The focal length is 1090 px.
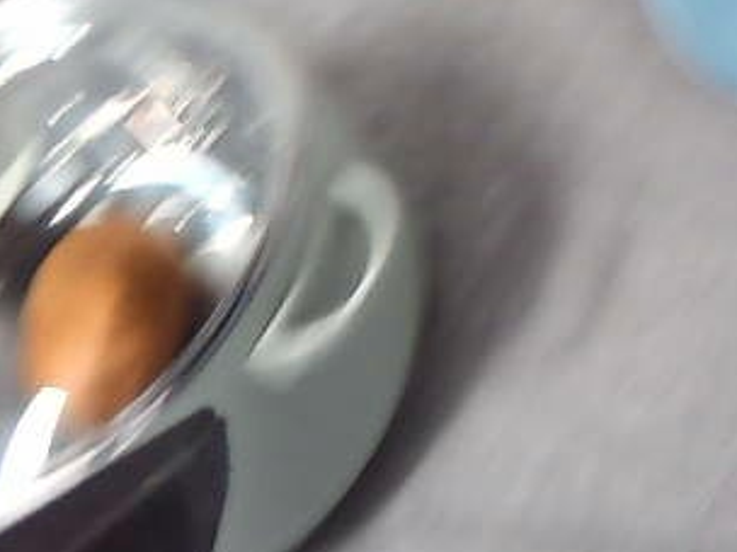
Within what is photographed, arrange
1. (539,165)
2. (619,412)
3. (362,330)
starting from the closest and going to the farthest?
(362,330) < (619,412) < (539,165)

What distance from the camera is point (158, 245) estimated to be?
19.15 inches

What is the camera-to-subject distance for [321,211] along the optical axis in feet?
1.323

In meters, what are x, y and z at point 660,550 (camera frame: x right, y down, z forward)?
(0.109, 0.103, 0.410)

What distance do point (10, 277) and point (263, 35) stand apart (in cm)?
19.4

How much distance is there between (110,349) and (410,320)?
117 mm

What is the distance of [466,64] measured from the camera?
576 millimetres

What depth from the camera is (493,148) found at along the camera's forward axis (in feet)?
1.772

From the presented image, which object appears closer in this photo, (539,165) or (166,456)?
(166,456)

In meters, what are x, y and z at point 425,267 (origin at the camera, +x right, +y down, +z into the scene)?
(0.027, -0.004, 0.523)

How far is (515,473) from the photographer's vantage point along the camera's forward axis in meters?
0.452

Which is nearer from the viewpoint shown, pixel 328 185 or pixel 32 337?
pixel 328 185

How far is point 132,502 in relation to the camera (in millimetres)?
107

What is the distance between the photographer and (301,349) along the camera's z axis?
379 mm

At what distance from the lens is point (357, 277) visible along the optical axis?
0.412m

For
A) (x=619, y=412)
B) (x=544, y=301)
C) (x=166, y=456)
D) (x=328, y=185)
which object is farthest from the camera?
(x=544, y=301)

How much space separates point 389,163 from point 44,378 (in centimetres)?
19.6

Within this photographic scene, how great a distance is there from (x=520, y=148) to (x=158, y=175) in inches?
6.78

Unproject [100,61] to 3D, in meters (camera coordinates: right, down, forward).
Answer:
(-0.116, -0.095, 0.500)

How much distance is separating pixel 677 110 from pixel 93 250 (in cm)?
26.7

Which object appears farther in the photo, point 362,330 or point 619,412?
point 619,412

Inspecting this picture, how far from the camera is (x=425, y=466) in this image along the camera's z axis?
47.2 cm

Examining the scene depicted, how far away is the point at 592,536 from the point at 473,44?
27.6 cm
